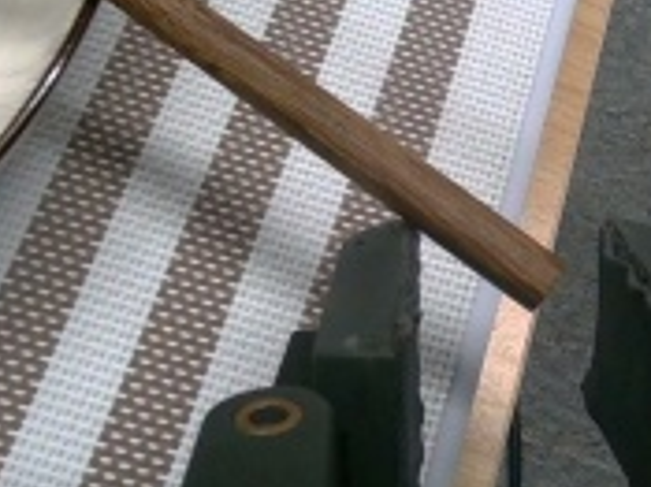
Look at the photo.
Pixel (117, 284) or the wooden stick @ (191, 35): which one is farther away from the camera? pixel (117, 284)
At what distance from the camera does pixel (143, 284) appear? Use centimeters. about 13.2 cm
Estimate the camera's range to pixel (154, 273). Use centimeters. about 13.3 cm
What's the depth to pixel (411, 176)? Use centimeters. about 8.9 cm
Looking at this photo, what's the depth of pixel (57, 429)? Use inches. about 4.9 in
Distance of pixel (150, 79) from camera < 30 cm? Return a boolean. true
